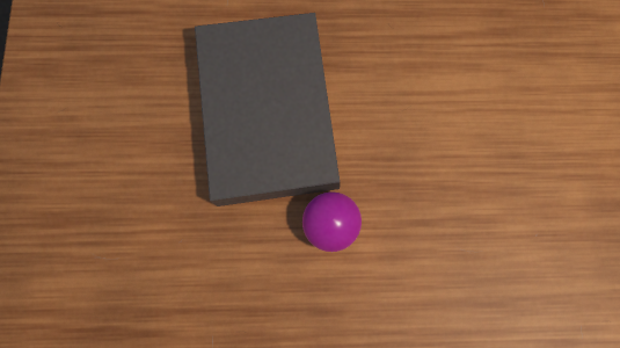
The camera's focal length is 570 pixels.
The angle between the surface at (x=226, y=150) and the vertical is 90 deg.
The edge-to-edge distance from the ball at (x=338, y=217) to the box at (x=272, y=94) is 0.2 inches.
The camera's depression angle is 78 deg.
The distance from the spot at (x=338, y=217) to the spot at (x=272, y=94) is 4.2 inches.
